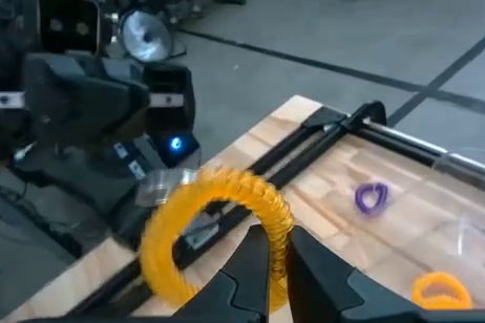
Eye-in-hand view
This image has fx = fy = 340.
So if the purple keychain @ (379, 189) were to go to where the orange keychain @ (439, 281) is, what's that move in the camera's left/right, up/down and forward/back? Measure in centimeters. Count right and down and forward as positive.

+2.2, +10.2, -11.9

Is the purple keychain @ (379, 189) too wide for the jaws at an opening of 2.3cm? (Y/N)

Y

